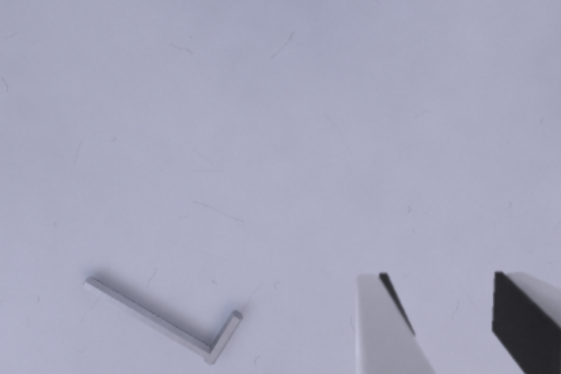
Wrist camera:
(1) How should I move, left or right, to get my gripper in line with point <16, 64>?
Solution: left
(2) 50 millimeters forward along the gripper axis — would that still leave it short of the hex key? Reply YES or NO.
Solution: YES
(3) left/right distance from the fingertips to the hex key
Solution: left 93 millimeters
(4) Seen from my wrist camera, is the hex key above or below my line, and how far?
Solution: down 46 millimeters
(5) What is the forward (approach-axis) distance from the jaw tips to point <16, 64>?
Solution: 71 millimeters
